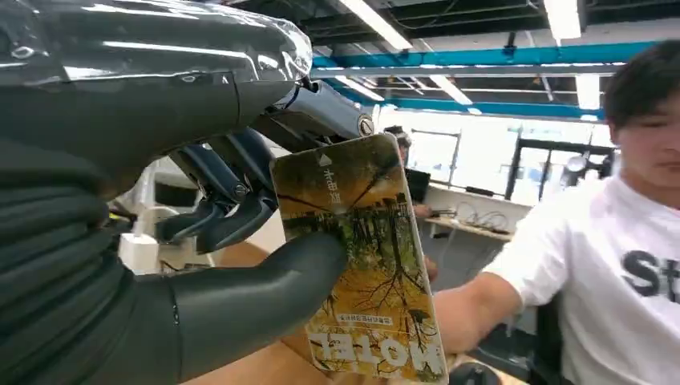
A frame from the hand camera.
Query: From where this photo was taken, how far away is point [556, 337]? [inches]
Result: 23.3 inches
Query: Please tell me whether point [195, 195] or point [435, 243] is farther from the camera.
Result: point [435, 243]
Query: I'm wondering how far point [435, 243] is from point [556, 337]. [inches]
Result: 74.4 inches
